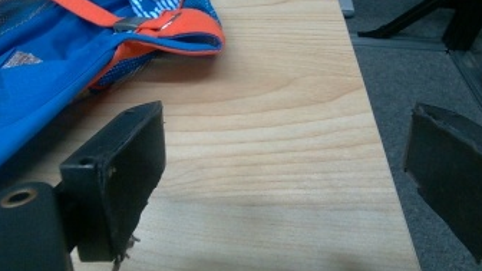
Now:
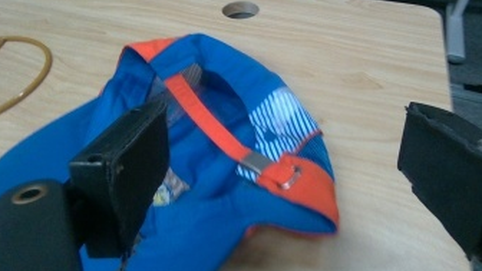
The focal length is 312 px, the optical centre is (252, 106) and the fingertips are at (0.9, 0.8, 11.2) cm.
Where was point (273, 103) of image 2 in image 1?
out of view
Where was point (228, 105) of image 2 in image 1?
out of view
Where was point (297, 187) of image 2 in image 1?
[177, 24]
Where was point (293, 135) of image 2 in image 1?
out of view
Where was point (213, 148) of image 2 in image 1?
[84, 28]
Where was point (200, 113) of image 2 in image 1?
out of view
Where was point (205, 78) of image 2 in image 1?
out of view
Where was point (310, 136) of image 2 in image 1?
out of view
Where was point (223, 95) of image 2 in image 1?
out of view
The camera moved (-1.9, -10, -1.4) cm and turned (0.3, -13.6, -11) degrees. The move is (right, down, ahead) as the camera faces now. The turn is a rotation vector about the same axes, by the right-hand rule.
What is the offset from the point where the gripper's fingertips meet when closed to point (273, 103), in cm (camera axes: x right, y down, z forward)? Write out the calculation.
Same point in image 1: out of view, so can't triangulate
Estimated depth ~ 23.7 cm
Right of the camera = (x - centre x) * depth / focal length = (273 - 252) * 23.7 / 312 = 1.6 cm
Down from the camera = (y - centre y) * depth / focal length = (103 - 106) * 23.7 / 312 = -0.2 cm
From the fingertips = (right, down, depth) - fingertips = (1.6, -0.2, 23.7) - (0.9, 0.8, 11.2) = (0.7, -1.0, 12.5) cm
Between the fingers? no
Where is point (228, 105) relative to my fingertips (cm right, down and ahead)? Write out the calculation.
Same point in image 1: out of view, so can't triangulate
Estimated depth ~ 27.2 cm
Right of the camera = (x - centre x) * depth / focal length = (228 - 252) * 27.2 / 312 = -2.1 cm
Down from the camera = (y - centre y) * depth / focal length = (105 - 106) * 27.2 / 312 = -0.1 cm
From the fingertips = (right, down, depth) - fingertips = (-2.1, -0.1, 27.2) - (0.9, 0.8, 11.2) = (-3.0, -0.9, 16.0) cm
Between the fingers? no
